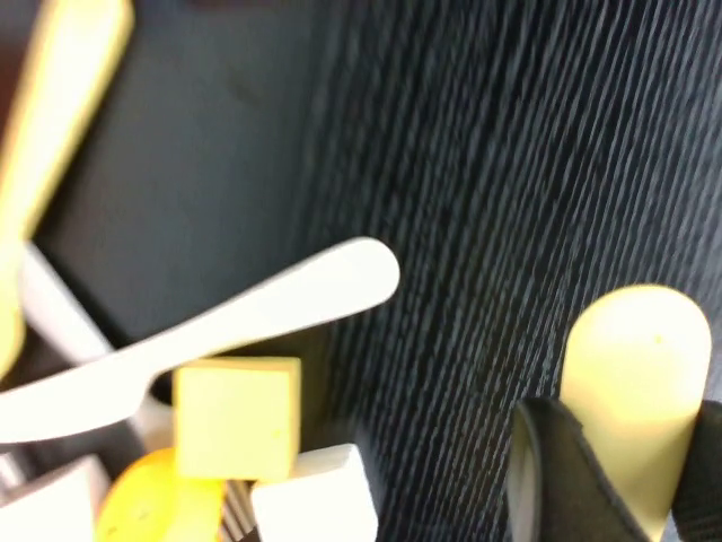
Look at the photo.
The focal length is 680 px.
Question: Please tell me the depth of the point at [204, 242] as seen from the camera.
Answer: 24.8cm or so.

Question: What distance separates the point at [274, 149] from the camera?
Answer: Depth: 24.0cm.

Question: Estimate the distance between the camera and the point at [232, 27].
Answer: 23.8cm, roughly.

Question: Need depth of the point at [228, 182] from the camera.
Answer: Around 24.4cm.

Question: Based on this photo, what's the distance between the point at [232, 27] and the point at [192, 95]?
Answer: The distance is about 2.7cm.

